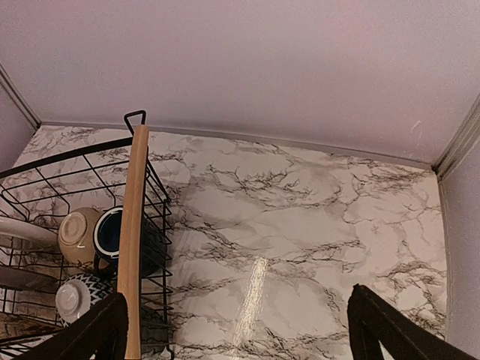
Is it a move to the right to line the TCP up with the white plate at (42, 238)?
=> no
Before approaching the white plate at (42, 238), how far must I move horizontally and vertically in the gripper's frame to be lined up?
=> 0.316m left, 0.150m down
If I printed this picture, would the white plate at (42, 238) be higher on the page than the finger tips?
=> yes
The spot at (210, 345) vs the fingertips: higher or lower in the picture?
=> lower
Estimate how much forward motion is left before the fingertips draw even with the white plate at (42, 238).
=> 0.201m
